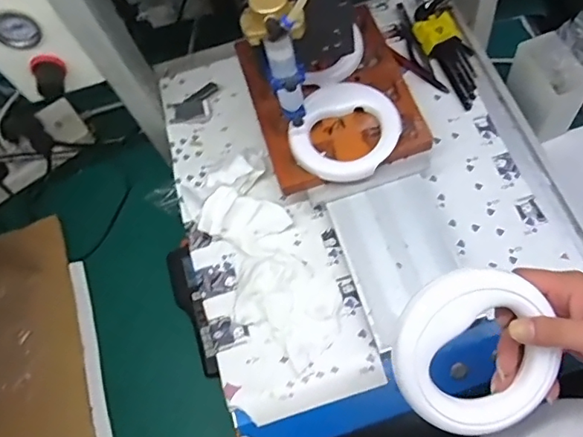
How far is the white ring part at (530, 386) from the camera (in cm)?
40.3
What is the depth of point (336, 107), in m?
0.61
